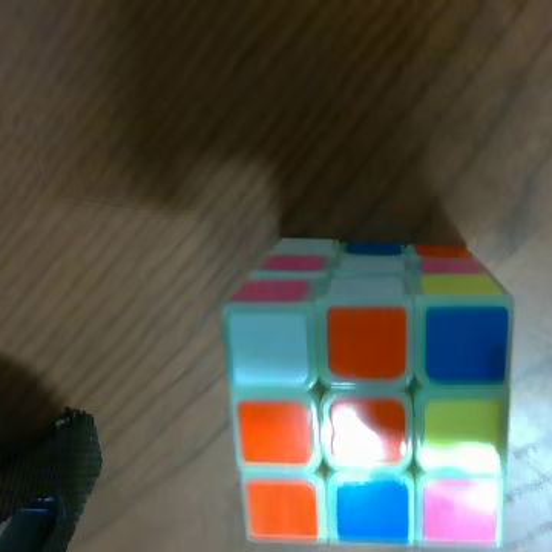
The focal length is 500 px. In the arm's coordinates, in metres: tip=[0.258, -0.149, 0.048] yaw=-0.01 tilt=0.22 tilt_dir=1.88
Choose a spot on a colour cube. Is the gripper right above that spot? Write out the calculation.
Colour cube: at (367, 324)
Going straight down, the gripper lands at: (327, 442)
Gap right in the image ~ 0.008 m
Gap up in the image ~ 0.026 m
Image right, in the arm's axes = (cos(yaw), sin(yaw)) = (cos(-0.01), sin(-0.01)) = (1.000, -0.010)
Image up, in the arm's axes = (-sin(yaw), cos(yaw)) = (0.010, 1.000)
Move = gap right * image right + gap up * image up = 0.008 * (1.000, -0.010) + 0.026 * (0.010, 1.000) = (0.008, 0.026) m
Target = tip + move = (0.258, -0.149) + (0.008, 0.026) = (0.266, -0.123) m
Distance to move = sqrt(0.008**2 + 0.026**2) = 0.027 m
Lined up (within 0.02 m)? 0.027 >= 0.02, so no
